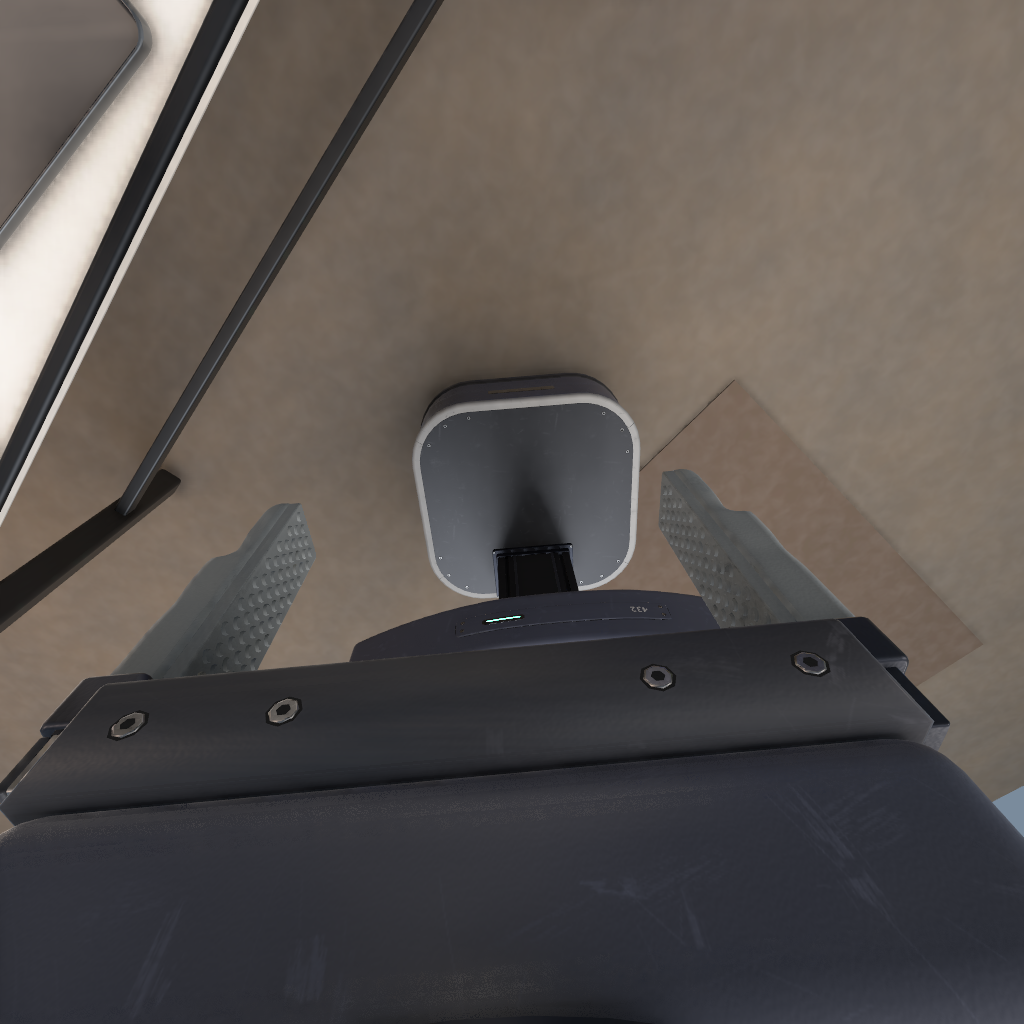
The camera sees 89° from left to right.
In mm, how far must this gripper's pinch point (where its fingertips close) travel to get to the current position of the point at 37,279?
510

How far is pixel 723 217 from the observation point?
1.104 metres

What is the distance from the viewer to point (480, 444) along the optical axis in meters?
1.053

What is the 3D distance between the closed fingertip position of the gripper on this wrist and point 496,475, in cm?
92.6

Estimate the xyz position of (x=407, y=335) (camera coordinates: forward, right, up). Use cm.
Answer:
(118.7, -24.0, 40.6)

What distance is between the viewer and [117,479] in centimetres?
131.8

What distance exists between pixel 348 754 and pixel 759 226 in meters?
1.354

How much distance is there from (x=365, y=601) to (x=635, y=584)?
31.63 inches

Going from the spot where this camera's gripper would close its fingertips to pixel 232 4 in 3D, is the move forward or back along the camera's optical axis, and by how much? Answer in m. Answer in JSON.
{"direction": "forward", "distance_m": 0.184}

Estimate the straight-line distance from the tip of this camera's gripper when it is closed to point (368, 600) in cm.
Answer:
145.1

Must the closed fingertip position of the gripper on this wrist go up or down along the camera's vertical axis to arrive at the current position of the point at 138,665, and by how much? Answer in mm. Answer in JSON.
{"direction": "down", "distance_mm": 28}

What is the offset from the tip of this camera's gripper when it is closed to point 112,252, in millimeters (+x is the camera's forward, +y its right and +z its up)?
(248, -310, 208)

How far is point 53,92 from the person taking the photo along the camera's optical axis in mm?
374

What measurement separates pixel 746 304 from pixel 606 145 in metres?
0.461

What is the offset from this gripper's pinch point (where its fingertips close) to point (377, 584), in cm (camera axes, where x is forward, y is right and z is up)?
(134.0, -38.3, -21.1)

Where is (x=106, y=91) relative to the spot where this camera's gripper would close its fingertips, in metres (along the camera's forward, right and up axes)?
(0.201, -0.278, 0.298)

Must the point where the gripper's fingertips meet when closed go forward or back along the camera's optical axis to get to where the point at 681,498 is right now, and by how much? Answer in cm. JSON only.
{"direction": "back", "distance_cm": 2.0}

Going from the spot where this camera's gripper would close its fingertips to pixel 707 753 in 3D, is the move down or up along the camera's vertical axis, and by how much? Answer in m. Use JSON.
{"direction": "down", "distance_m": 0.028}

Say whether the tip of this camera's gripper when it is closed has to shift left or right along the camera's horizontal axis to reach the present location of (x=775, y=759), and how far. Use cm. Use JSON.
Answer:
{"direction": "right", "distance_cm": 3.8}

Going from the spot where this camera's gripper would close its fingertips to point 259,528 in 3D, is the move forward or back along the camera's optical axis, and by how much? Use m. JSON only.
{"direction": "back", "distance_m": 0.020}
